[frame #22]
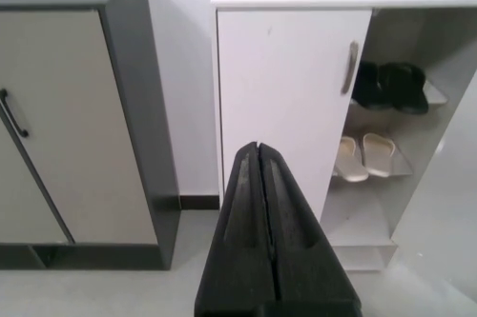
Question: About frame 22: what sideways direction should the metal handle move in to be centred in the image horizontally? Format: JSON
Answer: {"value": "right"}

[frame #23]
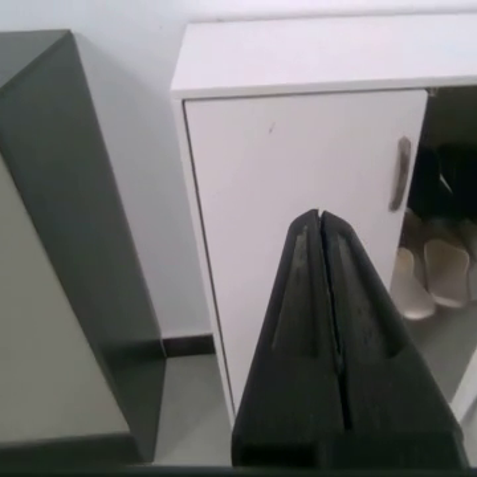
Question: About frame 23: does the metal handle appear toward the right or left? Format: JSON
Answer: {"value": "right"}

